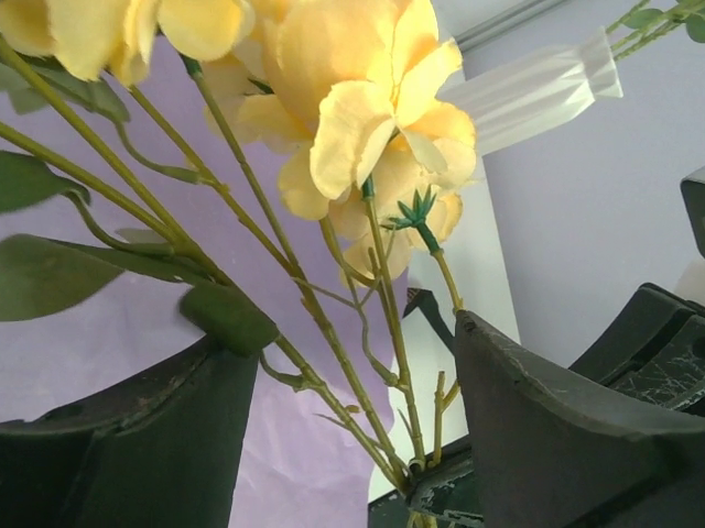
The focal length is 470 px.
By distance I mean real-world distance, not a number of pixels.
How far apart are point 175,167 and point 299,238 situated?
0.366 ft

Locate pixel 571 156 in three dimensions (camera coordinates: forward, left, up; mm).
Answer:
(831, -388, 191)

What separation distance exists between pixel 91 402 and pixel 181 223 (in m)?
0.22

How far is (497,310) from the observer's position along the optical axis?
0.73m

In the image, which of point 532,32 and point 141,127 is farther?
point 532,32

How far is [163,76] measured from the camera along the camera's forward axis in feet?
0.99

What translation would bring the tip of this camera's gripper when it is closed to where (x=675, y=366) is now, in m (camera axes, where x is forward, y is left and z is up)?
(0.008, -0.109, -0.017)

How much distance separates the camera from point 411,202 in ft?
0.48

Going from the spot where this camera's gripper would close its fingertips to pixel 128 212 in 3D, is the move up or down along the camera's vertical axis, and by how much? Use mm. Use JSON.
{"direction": "up", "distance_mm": 46}

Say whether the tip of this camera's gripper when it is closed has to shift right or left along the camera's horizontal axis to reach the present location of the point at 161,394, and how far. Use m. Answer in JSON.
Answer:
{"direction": "left", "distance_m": 0.035}

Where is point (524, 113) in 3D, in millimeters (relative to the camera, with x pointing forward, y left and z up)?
(471, -173, 151)

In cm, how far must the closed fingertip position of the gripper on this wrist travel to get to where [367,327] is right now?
27.1

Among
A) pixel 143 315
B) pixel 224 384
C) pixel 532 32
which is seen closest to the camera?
pixel 224 384

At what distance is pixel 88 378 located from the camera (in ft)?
0.72

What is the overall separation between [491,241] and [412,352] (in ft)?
1.25

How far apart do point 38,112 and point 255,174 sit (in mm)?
144

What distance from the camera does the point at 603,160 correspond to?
80.2 cm

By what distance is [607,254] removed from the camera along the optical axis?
0.78m

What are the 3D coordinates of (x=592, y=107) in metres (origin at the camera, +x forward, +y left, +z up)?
(0.819, -0.420, 0.275)

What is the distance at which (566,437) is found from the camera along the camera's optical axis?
6.8cm

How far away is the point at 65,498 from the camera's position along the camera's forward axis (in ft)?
0.19

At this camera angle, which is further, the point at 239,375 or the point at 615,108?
the point at 615,108

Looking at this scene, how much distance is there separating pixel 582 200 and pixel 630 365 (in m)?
0.72

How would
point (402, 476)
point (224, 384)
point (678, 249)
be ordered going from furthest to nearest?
1. point (678, 249)
2. point (402, 476)
3. point (224, 384)

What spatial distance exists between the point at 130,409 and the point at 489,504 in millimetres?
82

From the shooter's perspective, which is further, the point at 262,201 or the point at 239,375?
the point at 262,201

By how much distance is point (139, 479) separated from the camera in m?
0.07
